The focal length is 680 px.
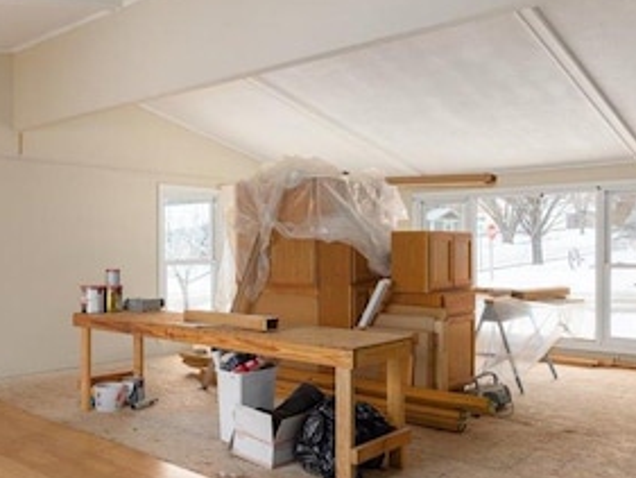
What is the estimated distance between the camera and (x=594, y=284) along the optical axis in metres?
7.06

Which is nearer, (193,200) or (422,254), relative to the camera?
(422,254)

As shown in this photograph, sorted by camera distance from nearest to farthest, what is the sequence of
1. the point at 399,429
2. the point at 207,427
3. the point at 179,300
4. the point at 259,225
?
the point at 399,429, the point at 207,427, the point at 259,225, the point at 179,300

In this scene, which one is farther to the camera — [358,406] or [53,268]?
[53,268]

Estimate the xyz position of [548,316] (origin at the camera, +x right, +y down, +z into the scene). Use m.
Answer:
(1.74, 0.59, 5.42)

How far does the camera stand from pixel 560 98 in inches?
211

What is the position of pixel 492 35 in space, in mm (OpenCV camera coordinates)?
(1072, -1280, 4451)

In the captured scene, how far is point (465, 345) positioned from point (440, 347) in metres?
0.46

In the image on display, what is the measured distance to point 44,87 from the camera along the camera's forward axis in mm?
5193

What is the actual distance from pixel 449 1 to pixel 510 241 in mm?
5169

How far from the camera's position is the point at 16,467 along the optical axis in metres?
3.25

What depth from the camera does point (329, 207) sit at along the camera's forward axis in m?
4.84

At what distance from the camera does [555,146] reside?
6.47 m

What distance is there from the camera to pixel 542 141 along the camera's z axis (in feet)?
20.9

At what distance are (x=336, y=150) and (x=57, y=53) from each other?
10.4 feet

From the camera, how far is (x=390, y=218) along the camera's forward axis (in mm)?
5216

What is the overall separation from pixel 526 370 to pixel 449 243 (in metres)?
1.82

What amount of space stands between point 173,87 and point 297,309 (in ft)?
5.93

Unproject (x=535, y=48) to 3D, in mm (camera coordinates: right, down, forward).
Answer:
(1367, -1217, 4568)

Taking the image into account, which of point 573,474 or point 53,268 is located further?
point 53,268

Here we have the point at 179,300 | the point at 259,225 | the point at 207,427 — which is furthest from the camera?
the point at 179,300

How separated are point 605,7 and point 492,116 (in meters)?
1.92

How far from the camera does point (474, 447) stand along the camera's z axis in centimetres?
390
